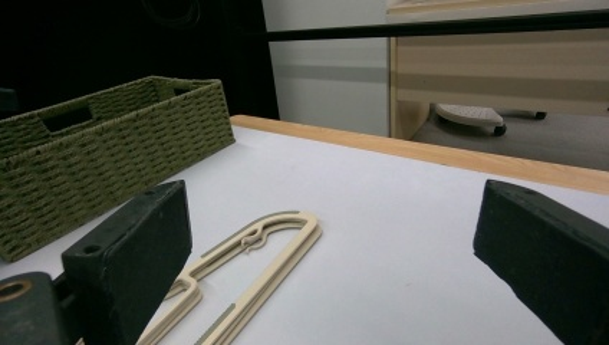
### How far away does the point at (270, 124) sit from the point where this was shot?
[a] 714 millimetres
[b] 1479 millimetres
[a] 714 millimetres

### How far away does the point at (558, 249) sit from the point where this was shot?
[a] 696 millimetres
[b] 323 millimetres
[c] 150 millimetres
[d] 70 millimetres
[d] 70 millimetres

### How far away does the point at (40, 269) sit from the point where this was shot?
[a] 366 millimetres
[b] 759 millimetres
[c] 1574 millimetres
[a] 366 millimetres

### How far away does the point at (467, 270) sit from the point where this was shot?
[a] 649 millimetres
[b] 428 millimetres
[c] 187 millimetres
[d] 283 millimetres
[d] 283 millimetres

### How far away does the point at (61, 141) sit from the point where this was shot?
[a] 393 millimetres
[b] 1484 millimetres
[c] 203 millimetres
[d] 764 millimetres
[a] 393 millimetres

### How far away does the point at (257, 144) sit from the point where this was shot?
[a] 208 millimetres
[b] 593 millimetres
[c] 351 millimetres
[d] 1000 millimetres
[b] 593 millimetres

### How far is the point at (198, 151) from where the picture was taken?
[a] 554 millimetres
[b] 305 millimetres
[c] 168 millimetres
[a] 554 millimetres

